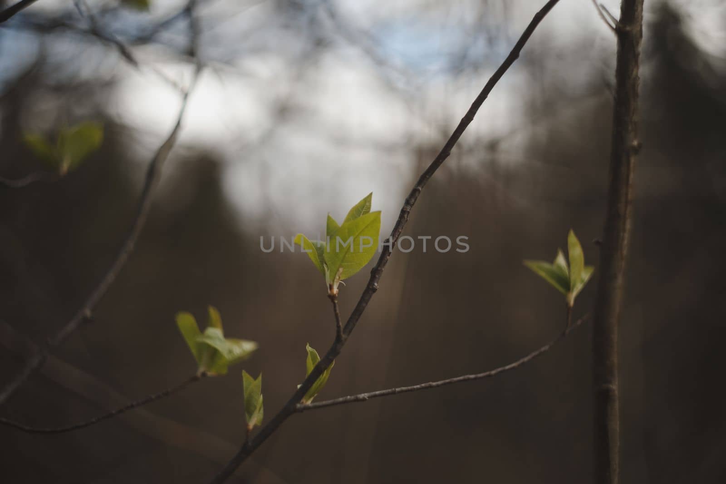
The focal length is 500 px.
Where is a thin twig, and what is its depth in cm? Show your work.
Location: (443, 381)
Endpoints: (299, 411), (586, 318)
Apparent span = √((586 − 299)² + (411 − 318)²) = 302 px
Physical span ≈ 13.0 cm
Depth = focal length × physical span / apparent span = 500 × 13.0 / 302 = 21.5 cm
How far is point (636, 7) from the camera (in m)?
0.231
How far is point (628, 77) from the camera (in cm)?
23.4
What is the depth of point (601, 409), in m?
0.244
